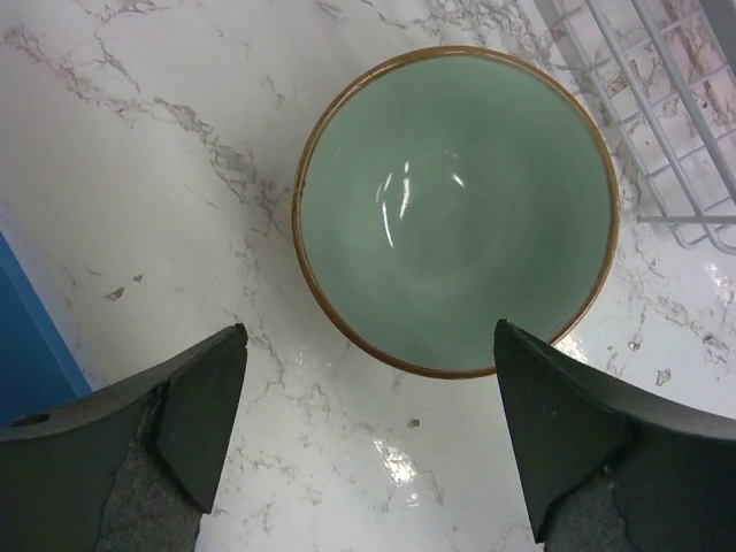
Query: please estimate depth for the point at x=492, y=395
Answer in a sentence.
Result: I'd estimate 25.2 centimeters.
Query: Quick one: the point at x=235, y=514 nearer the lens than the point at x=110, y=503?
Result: no
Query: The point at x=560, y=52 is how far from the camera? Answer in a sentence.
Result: It's 24.4 centimeters away.
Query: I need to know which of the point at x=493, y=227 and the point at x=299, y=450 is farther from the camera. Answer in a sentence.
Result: I think the point at x=299, y=450.
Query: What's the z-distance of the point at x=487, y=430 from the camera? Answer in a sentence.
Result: It's roughly 25.2 centimeters from the lens.
